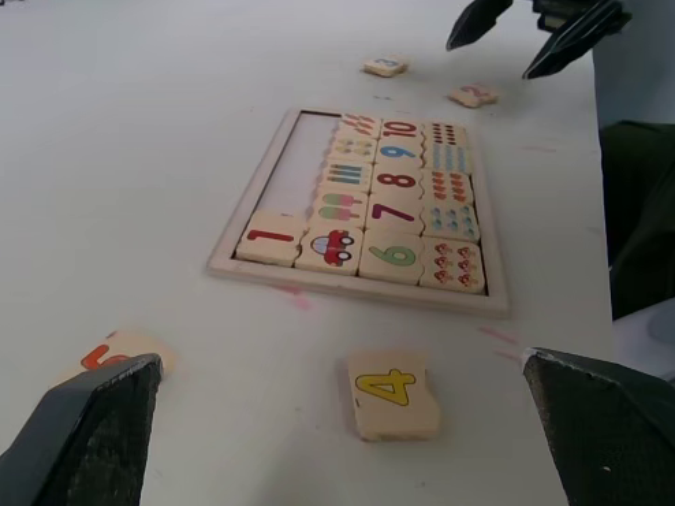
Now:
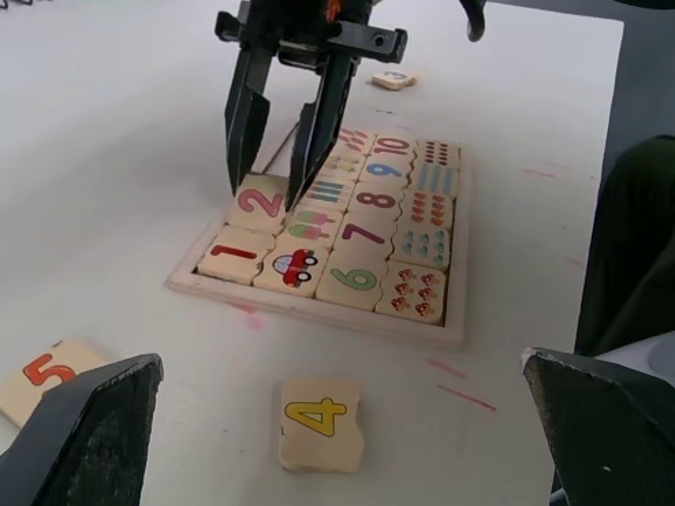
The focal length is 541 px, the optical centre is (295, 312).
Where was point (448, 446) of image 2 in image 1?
[517, 407]
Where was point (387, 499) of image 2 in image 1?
[471, 462]
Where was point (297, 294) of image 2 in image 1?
[340, 273]
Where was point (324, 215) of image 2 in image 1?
[350, 196]
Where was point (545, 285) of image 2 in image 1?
[573, 252]
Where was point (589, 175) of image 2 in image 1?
[590, 150]
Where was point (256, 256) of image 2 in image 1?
[293, 238]
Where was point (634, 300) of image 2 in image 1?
[612, 276]
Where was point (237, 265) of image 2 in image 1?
[275, 249]
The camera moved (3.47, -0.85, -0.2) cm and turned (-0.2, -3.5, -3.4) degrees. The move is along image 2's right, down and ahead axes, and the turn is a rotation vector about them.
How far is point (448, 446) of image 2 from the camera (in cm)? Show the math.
Same point in image 1: (517, 407)
Lens distortion: small
Corrected for the turn = (517, 407) rotated by (0.2, 3.5, 3.4) degrees = (550, 422)
Parallax in x = 550 - 448 = 102 px
Pixels from centre = 550 - 295 = 255 px
Depth = (focal length · move right - pixels from centre · move ahead) / parallax = (541 · 3.47 - 255 · (-0.2)) / 102 = (1877.27 - (-51)) / 102 = 1928.27 / 102 = 18.9 cm
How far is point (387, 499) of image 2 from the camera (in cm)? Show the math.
Same point in image 1: (471, 462)
Lens distortion: small
Corrected for the turn = (471, 462) rotated by (0.2, 3.5, 3.4) degrees = (499, 475)
Parallax in x = 499 - 387 = 112 px
Pixels from centre = 499 - 295 = 204 px
Depth = (focal length · move right - pixels from centre · move ahead) / parallax = (541 · 3.47 - 204 · (-0.2)) / 112 = (1877.27 - (-40.8)) / 112 = 1918.07 / 112 = 17.1 cm
